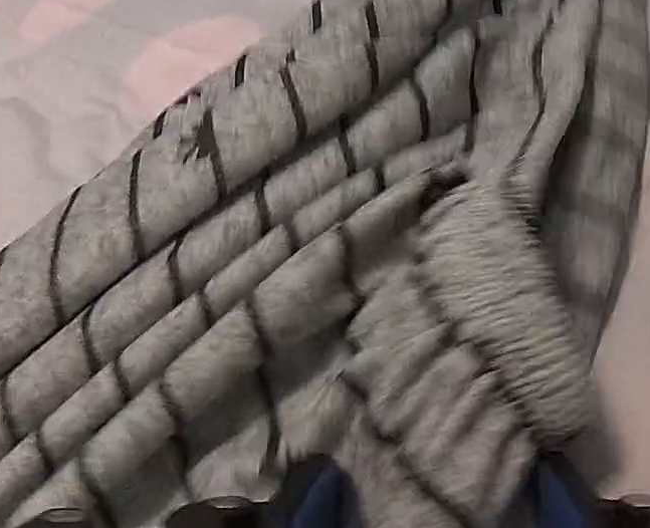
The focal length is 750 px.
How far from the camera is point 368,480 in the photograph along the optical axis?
14.5 centimetres

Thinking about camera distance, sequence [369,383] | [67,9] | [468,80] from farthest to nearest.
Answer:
[67,9] → [468,80] → [369,383]

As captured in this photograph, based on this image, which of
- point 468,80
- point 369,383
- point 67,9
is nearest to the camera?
point 369,383

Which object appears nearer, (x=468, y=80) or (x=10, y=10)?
(x=468, y=80)

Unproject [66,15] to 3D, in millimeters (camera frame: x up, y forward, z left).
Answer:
(148, 422, 158)

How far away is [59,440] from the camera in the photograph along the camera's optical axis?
7.35 inches

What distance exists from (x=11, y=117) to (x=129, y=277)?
0.673ft

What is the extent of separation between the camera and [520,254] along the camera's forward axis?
16.1 centimetres

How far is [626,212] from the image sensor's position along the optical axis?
0.667 feet

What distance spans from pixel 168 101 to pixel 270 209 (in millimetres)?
137

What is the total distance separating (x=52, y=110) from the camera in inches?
13.85

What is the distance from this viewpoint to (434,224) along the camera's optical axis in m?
0.18

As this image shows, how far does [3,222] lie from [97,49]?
122 millimetres

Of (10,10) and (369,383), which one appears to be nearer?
(369,383)

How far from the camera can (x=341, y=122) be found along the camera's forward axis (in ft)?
0.72

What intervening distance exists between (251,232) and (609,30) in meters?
0.13

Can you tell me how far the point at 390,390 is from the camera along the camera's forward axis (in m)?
0.15

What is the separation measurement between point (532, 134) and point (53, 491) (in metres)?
0.15

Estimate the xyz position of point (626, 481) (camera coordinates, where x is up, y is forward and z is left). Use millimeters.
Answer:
(-52, 165, -71)

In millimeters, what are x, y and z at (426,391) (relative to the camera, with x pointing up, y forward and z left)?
(-25, 149, -20)

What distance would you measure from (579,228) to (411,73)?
0.07m

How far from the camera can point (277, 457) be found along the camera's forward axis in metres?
0.18
